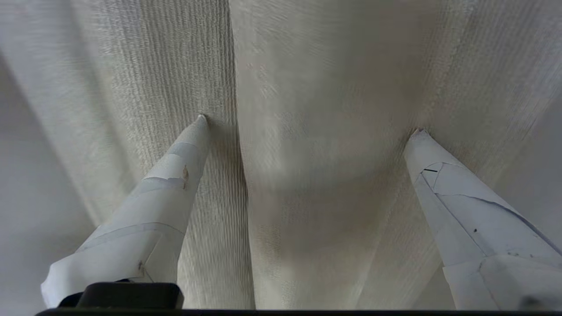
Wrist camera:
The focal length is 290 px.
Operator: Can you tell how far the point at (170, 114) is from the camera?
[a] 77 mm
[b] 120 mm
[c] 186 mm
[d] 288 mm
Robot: [c]
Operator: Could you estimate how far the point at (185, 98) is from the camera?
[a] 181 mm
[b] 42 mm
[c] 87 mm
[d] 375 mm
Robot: [a]
